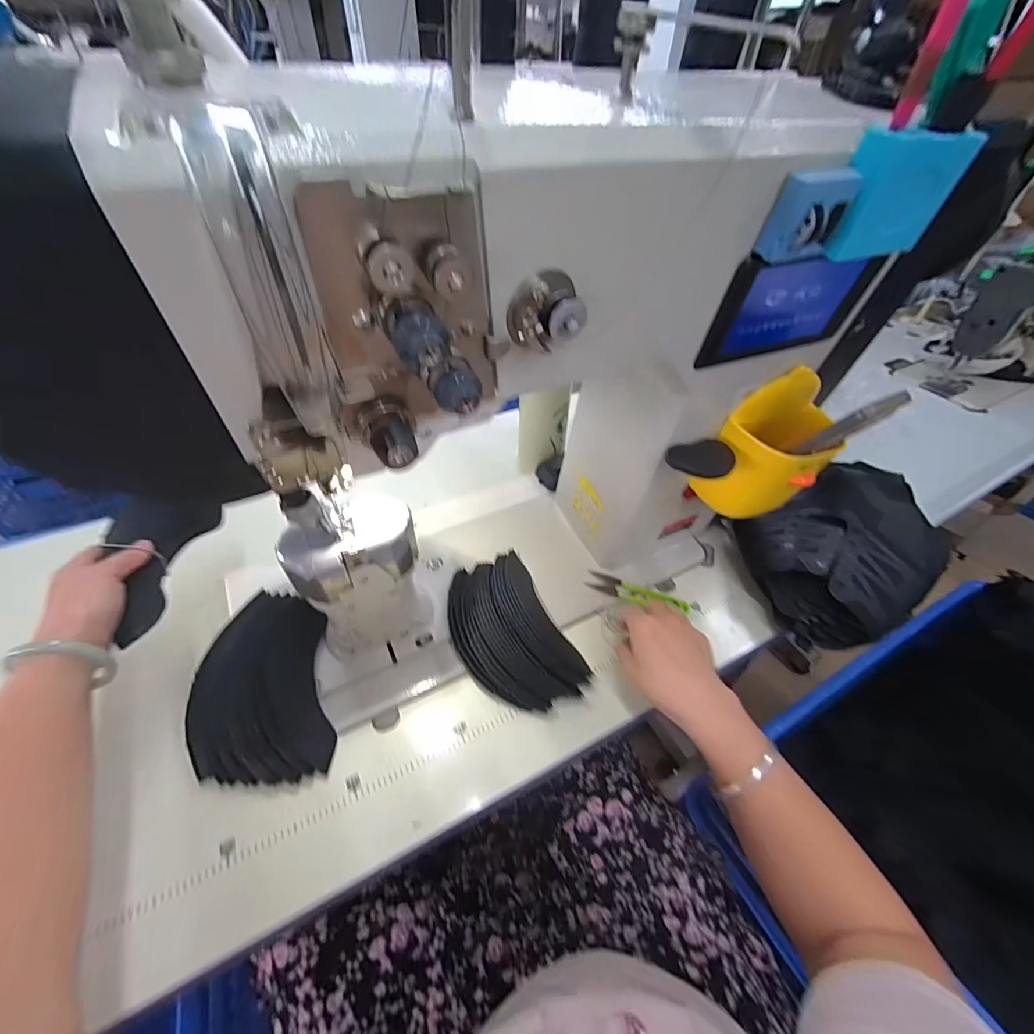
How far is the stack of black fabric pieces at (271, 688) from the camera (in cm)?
42.2
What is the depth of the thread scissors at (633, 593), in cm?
52.2
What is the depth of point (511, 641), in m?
0.450
